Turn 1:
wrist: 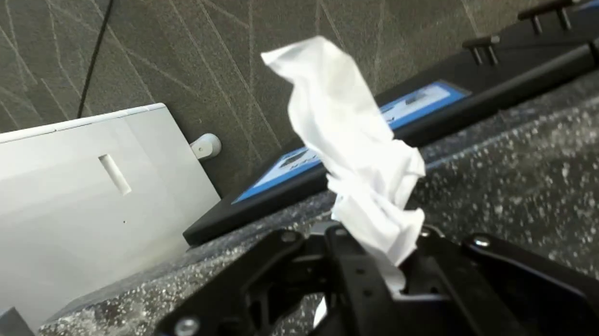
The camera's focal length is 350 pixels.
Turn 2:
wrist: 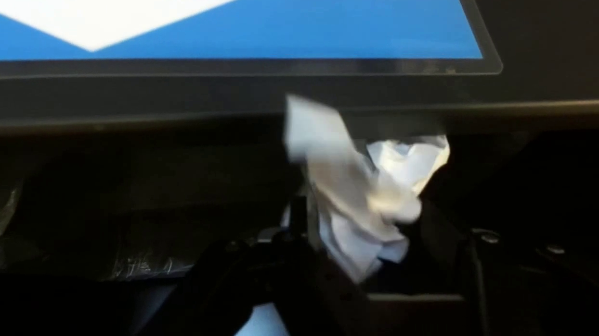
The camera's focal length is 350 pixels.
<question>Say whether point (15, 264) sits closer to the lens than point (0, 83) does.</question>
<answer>no</answer>
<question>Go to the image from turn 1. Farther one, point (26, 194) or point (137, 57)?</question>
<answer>point (137, 57)</answer>
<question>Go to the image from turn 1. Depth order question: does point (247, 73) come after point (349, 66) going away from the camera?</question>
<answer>yes</answer>
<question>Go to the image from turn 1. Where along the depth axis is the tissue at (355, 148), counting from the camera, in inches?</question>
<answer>5.1in</answer>
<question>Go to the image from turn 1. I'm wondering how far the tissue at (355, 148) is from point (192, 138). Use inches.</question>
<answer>43.4in</answer>
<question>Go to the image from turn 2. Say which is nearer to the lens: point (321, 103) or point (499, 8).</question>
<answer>point (321, 103)</answer>
